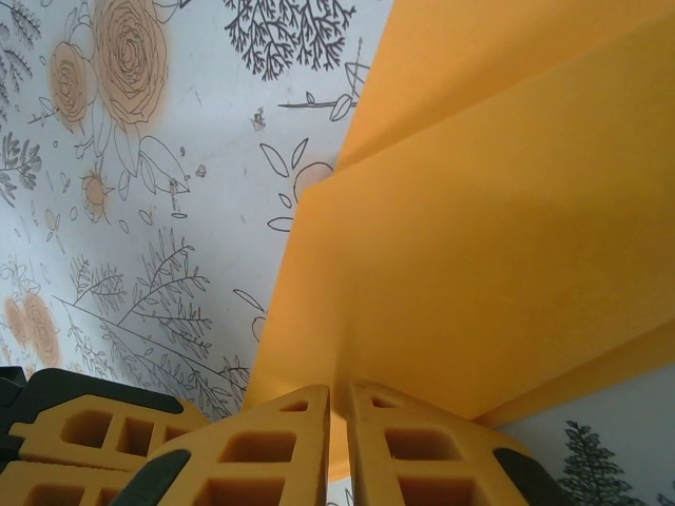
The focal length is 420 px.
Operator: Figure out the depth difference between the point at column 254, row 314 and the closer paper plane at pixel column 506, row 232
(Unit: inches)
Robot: 1.8 inches
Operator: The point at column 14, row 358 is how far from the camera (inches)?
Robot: 10.6 inches
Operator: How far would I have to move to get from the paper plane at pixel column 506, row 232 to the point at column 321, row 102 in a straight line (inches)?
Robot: 1.7 inches
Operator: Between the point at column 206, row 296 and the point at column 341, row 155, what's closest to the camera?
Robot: The point at column 341, row 155
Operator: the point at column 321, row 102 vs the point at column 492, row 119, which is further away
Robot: The point at column 321, row 102
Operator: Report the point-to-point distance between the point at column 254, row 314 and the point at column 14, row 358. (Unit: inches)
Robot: 9.9 inches
